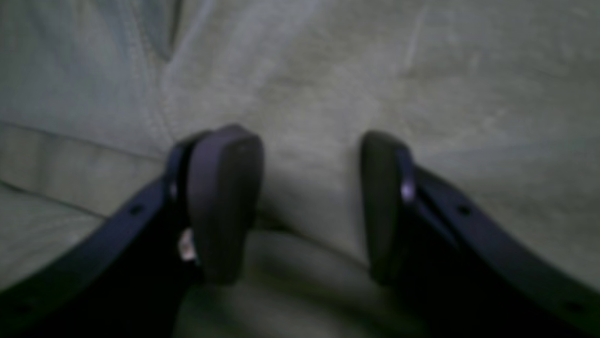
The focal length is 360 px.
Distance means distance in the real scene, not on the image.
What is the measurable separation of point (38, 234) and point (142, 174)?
0.041 m

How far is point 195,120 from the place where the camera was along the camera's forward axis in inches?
4.77

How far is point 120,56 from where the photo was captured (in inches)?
5.07

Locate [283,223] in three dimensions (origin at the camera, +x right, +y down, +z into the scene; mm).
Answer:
(-5, 15, 104)

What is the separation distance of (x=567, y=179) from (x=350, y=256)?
0.071m

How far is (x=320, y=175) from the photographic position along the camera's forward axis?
10.7 cm

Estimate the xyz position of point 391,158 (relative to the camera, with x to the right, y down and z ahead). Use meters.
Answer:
(0.021, -0.002, 0.084)

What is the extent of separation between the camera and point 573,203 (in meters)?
0.109

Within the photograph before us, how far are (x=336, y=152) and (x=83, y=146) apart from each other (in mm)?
82

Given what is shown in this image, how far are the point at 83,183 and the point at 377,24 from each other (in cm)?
10.8

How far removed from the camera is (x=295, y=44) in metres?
0.119

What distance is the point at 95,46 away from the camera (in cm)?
13.1

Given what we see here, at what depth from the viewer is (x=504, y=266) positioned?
0.201ft

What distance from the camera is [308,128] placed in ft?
0.377

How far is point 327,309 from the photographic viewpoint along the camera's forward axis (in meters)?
0.100

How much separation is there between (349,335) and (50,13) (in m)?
0.153

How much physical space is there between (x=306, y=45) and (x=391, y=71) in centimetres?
2.8

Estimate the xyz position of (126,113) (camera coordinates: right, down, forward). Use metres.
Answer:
(-0.059, -0.019, 0.123)
